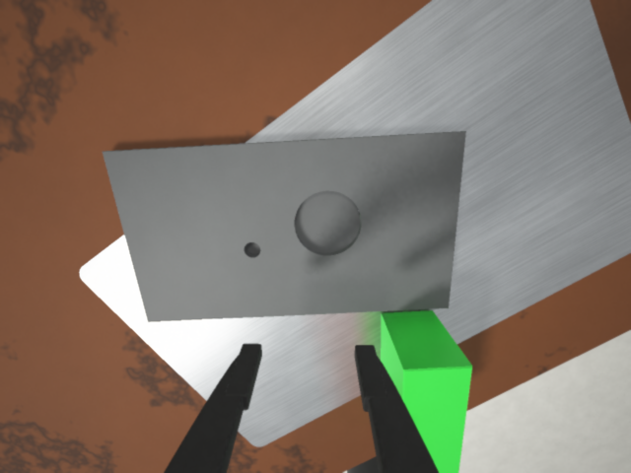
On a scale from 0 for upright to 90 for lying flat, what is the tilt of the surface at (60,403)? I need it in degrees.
roughly 90 degrees
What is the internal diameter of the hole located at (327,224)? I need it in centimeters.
roughly 4.4 cm
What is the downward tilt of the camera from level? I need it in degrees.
roughly 72 degrees
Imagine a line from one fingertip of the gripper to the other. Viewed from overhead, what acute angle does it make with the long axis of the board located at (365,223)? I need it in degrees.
roughly 3 degrees
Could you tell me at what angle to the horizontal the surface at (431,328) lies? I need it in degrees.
roughly 90 degrees
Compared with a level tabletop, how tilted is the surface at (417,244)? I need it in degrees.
roughly 0 degrees
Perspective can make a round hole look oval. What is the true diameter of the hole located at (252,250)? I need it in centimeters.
roughly 1.1 cm
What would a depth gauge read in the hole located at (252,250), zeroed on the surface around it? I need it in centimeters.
roughly 0.7 cm
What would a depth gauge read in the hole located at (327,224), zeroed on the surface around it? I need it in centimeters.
roughly 0.6 cm
